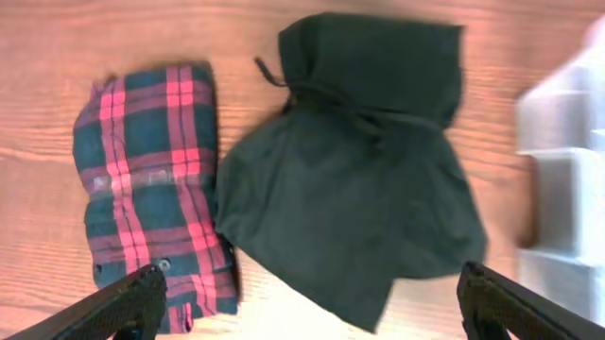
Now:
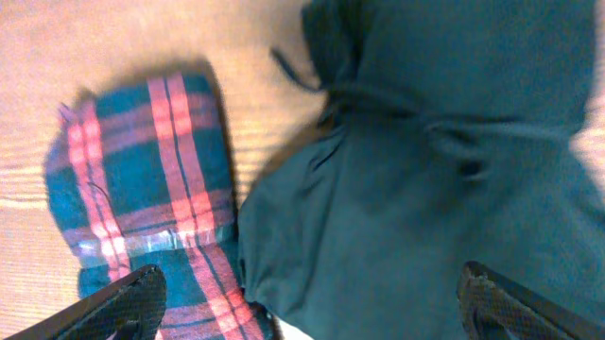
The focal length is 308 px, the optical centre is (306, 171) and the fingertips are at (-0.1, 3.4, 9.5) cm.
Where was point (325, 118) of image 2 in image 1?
[286, 106]
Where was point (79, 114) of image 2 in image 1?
[111, 86]
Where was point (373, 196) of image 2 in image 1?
[311, 156]
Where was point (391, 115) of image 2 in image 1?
[329, 103]
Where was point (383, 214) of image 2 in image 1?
[316, 168]
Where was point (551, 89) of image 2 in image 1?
[432, 96]
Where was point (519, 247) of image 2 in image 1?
[405, 197]
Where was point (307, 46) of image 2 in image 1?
[280, 59]
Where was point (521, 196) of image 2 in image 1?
[408, 163]
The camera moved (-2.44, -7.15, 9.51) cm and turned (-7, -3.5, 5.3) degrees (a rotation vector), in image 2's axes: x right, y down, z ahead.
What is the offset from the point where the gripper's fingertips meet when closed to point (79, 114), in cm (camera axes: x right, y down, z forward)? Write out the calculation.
Match in image 1: (111, 86)
Lens distortion: small
With the camera's turn undone = (111, 86) rotated by (7, 3.5, -5.3) degrees = (121, 66)
Parallax in y = 66 − 114 = -48 px
Pixels from centre = 66 − 171 = -105 px
Depth = (focal length × move down − pixels from centre × move ahead) ÷ parallax = (308 × (-7.15) − (-105) × 9.51) ÷ (-48) = (-2202.2 − (-998.55)) ÷ (-48) = -1203.65 ÷ (-48) = 25.1 cm
Right of the camera ≈ -18.7 cm
Down from the camera ≈ -4.7 cm
Offset = (right, down, depth) − fingertips = (-18.7, -4.7, 25.1) − (-0.1, 3.4, 9.5) = (-18.6, -8.1, 15.6) cm
Between the fingers? no
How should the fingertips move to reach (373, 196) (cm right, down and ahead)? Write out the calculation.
Match in image 1: (311, 156)
Lens distortion: small
With the camera's turn undone = (311, 156) rotated by (7, 3.5, -5.3) degrees = (327, 117)
Parallax in y = 117 − 196 = -79 px
Pixels from centre = 117 − 171 = -54 px
Depth = (focal length × move down − pixels from centre × move ahead) ÷ parallax = (308 × (-7.15) − (-54) × 9.51) ÷ (-79) = (-2202.2 − (-513.54)) ÷ (-79) = -1688.66 ÷ (-79) = 21.4 cm
Right of the camera = (x − centre x) × depth ÷ focal length = (373 − 306) × 21.4 ÷ 308 = 4.7 cm
Down from the camera = (y − centre y) × depth ÷ focal length = (196 − 171) × 21.4 ÷ 308 = 1.7 cm
Offset = (right, down, depth) − fingertips = (4.7, 1.7, 21.4) − (-0.1, 3.4, 9.5) = (4.8, -1.7, 11.9) cm
Between the fingers? no
